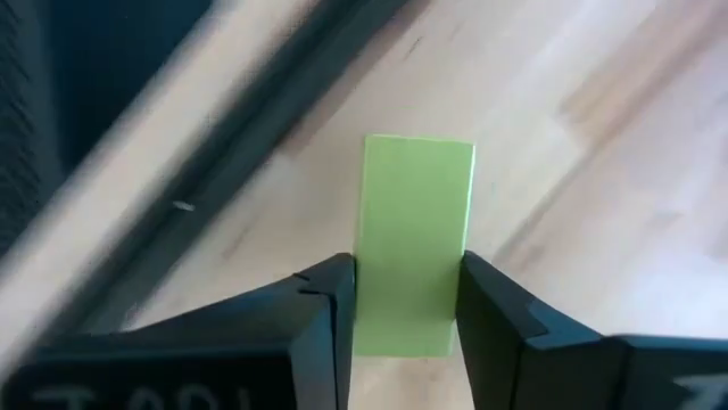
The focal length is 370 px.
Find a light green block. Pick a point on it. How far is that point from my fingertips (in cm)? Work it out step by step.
Where the fingertips would meet: pixel (401, 273), depth ≈ 11.0 cm
Light green block: pixel (418, 169), depth ≈ 9.9 cm
Forward = object depth - fingertip depth = 9.9 - 11.0 = -1.1 cm
Right of the fingertips ≈ 0.3 cm
Down from the fingertips ≈ -3.0 cm
Distance = sqrt(forward^2 + right^2 + down^2) = sqrt((-1.1)^2 + 0.3^2 + (-3.0)^2) = 3.2 cm
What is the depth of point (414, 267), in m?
0.100
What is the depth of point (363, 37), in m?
0.125
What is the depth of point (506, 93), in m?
0.136
